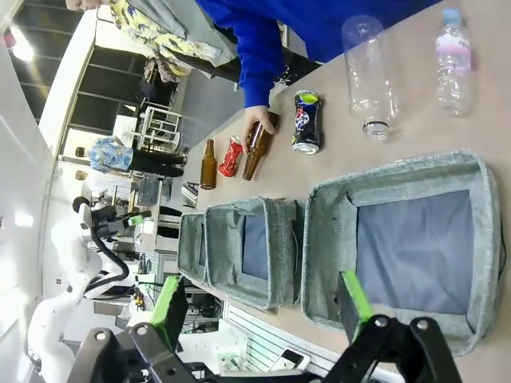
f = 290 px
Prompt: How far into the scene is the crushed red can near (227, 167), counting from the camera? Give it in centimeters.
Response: About 88.1 centimeters from the camera.

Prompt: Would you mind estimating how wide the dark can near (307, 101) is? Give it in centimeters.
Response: Approximately 4.8 centimeters.

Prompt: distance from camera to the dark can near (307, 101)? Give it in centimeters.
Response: Close to 56.9 centimeters.

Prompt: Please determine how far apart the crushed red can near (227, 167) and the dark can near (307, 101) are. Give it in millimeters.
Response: Approximately 383 millimeters.

